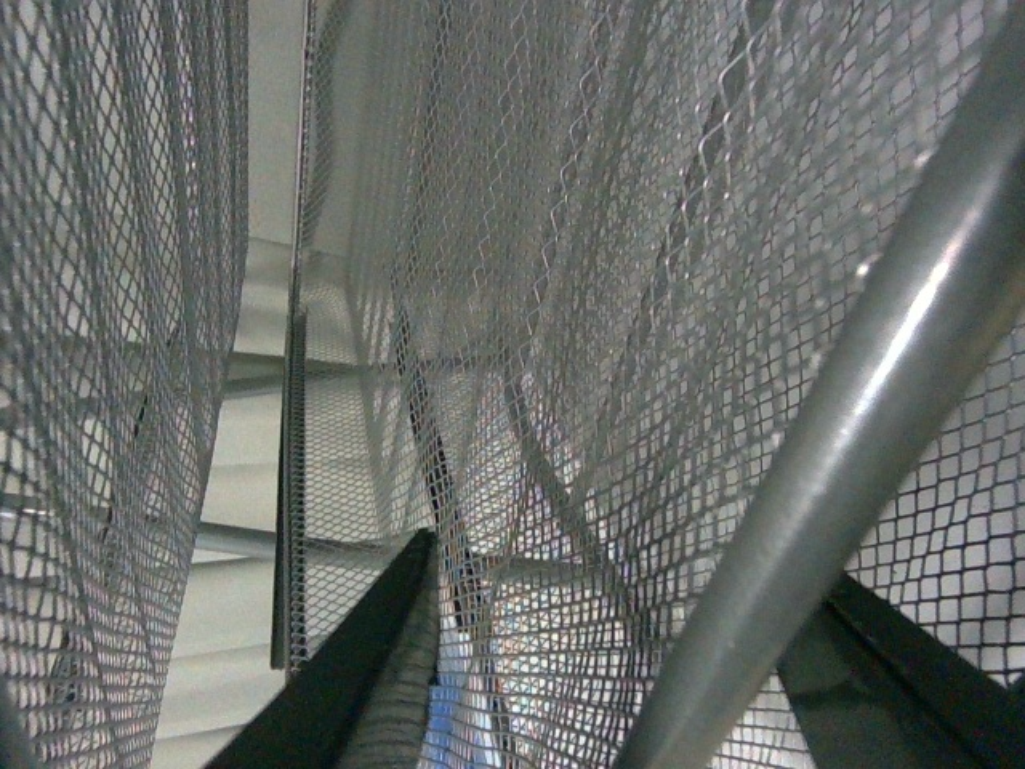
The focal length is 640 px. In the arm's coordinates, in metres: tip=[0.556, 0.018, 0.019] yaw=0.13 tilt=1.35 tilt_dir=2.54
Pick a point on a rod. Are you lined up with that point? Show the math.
Rod: at (817, 433)
Where the gripper would land if it went straight down: (563, 535)
Gap right in the image ≈ 0.035 m
Gap up in the image ≈ 0.014 m
Image right, in the arm's axes = (cos(yaw), sin(yaw)) = (cos(0.13), sin(0.13)) = (0.992, 0.130)
Image up, in the arm's axes = (-sin(yaw), cos(yaw)) = (-0.130, 0.992)
Move = gap right × image right + gap up × image up = 0.035 × (0.992, 0.130) + 0.014 × (-0.130, 0.992) = (0.033, 0.018) m
Target = tip + move = (0.556, 0.018) + (0.033, 0.018) = (0.589, 0.036) m
Length of the move = √(0.033² + 0.018²) = 0.038 m
Lined up (within 0.02 m)? 0.038 ≥ 0.02, so no
